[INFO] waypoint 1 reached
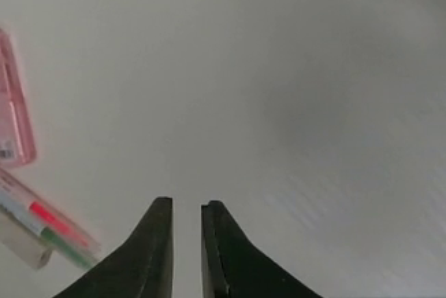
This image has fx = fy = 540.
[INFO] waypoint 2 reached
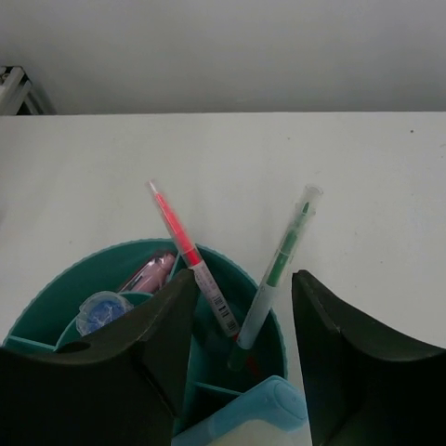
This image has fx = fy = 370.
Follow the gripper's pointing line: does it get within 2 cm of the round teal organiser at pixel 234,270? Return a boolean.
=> false
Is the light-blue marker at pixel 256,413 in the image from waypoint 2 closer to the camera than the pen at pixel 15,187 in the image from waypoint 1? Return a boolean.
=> true
